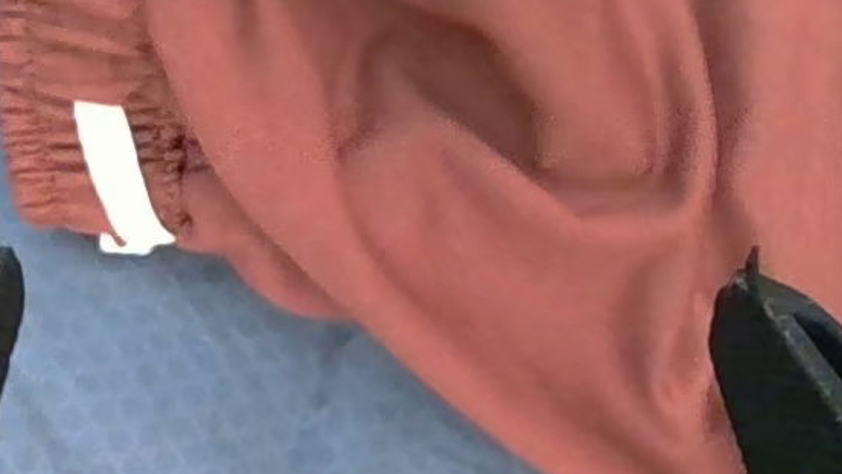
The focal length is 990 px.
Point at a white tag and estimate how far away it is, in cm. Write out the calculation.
Pixel: (101, 121)
Opposite edges: (80, 100), (142, 254)
Span in pixels = sqrt((142 - 80)**2 + (254 - 100)**2) = 166 px
True span ~ 3.8 cm
Depth = focal length * true span / span in pixels = 990 * 3.8 / 166 = 22.7 cm
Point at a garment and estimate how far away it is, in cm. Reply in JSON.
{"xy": [507, 44], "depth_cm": 20.4}
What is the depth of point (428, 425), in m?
0.267
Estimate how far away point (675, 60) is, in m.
0.220
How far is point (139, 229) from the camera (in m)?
0.223
